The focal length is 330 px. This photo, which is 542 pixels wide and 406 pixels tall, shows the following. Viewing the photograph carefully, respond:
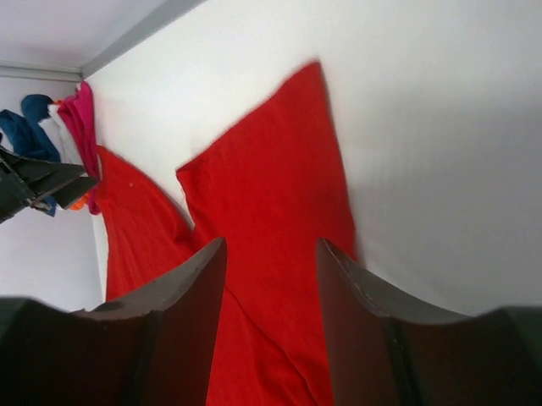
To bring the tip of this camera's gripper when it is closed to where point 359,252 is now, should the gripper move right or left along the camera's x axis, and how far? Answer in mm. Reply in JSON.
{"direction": "right", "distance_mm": 43}

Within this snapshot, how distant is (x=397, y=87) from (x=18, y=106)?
0.833 meters

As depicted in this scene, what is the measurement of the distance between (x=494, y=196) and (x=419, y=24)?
6.9cm

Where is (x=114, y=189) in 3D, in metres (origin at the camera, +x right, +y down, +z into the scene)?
(-0.254, -0.028, 0.532)

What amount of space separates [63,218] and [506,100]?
35.26 inches

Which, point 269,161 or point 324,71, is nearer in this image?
point 324,71

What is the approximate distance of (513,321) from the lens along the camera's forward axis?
3.2cm

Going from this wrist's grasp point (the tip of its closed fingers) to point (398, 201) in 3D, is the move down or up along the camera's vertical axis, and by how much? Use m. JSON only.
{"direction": "up", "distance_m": 0.020}

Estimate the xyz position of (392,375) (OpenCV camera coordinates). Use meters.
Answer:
(0.022, 0.030, 0.059)

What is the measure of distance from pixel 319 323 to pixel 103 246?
0.688 meters

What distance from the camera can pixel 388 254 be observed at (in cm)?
14.4

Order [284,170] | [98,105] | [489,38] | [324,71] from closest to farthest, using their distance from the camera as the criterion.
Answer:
[489,38] → [324,71] → [284,170] → [98,105]

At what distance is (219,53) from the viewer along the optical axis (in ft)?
0.757

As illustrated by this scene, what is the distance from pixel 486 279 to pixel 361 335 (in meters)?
0.069

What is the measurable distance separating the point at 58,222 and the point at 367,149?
2.774 feet

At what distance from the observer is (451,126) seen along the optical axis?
4.61 inches

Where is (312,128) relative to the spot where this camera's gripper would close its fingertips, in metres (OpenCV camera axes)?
(0.022, -0.057, 0.018)

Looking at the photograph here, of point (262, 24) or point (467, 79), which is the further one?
point (262, 24)

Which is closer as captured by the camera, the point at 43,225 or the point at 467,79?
the point at 467,79

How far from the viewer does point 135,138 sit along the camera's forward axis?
0.412 m

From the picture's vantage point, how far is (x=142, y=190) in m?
0.406

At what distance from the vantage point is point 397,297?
0.263 feet

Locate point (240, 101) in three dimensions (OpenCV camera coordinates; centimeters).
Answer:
(-2.1, -7.0, 21.8)

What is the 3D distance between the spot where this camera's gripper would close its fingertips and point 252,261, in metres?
0.077

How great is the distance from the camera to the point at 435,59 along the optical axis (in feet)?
0.390

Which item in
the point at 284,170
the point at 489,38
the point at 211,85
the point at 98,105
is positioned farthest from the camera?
the point at 98,105

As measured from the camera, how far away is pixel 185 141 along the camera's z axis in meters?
0.294
